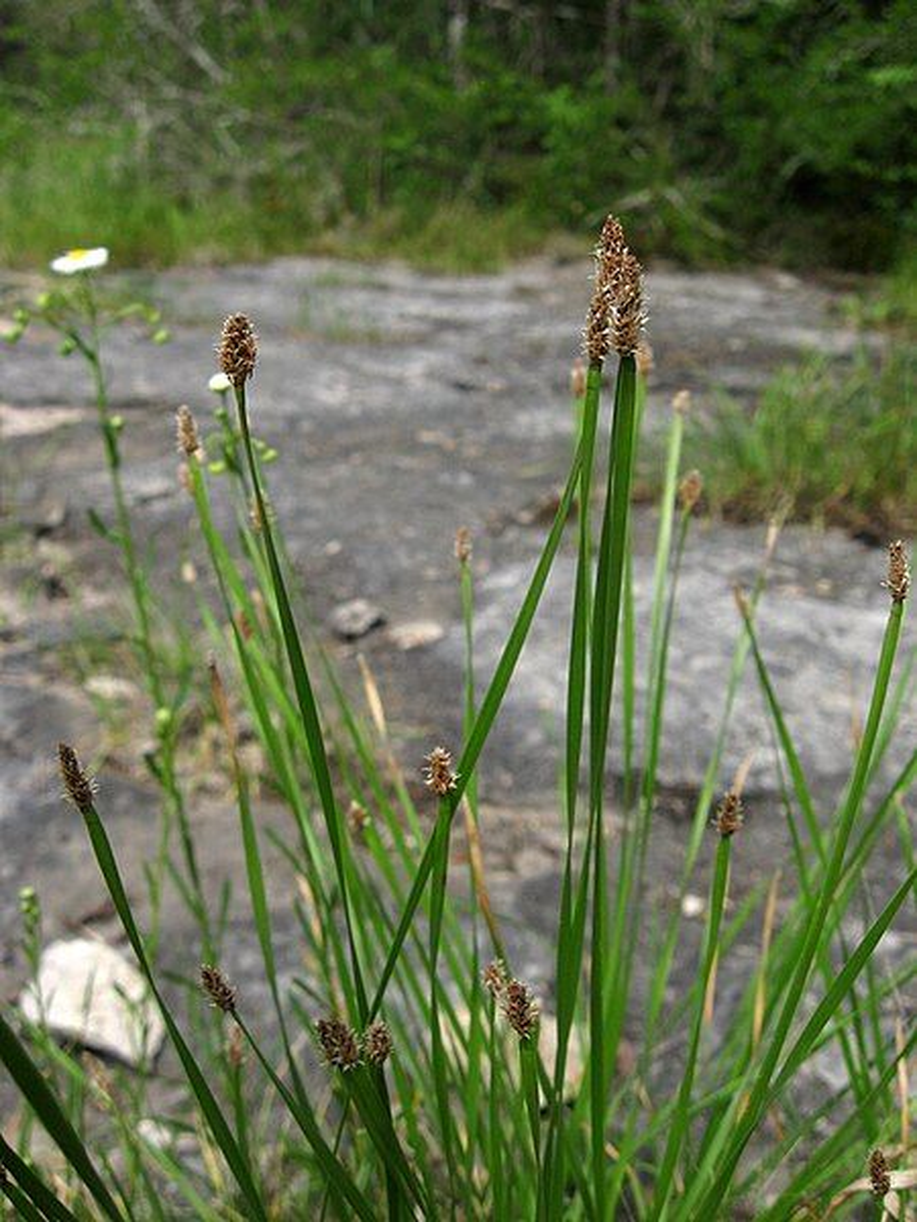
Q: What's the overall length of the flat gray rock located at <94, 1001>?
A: around 0.075 m
